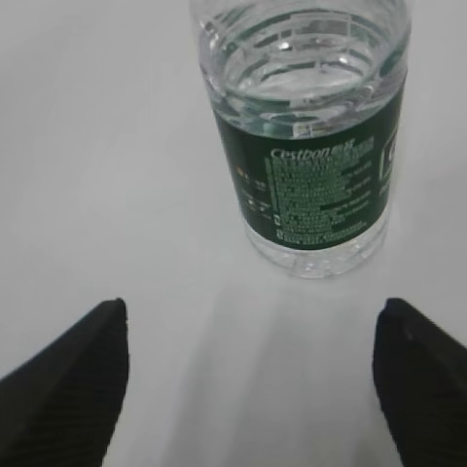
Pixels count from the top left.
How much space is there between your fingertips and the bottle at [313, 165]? 1.9 inches
